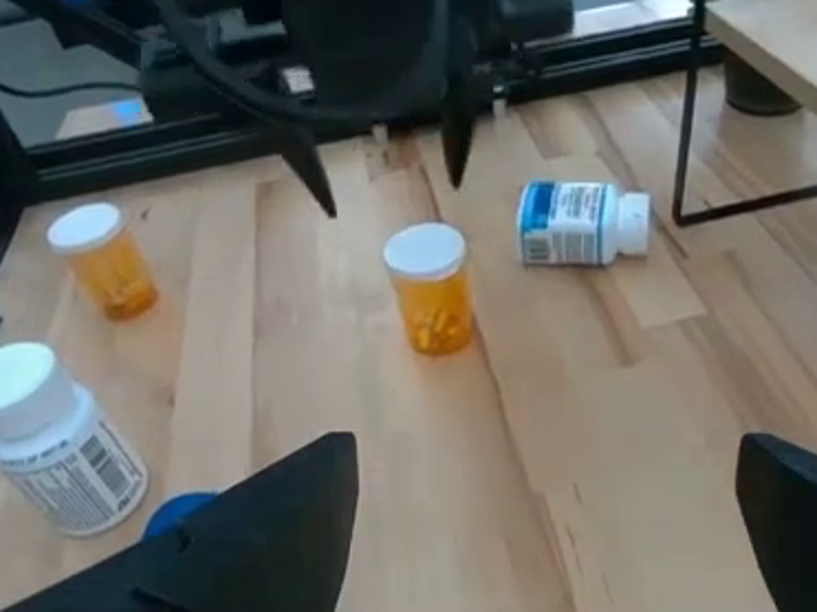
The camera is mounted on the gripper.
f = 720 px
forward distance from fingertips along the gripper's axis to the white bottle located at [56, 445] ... 0.182 m.
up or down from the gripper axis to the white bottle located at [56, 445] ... Down.
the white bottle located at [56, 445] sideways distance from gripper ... Left: 0.203 m.
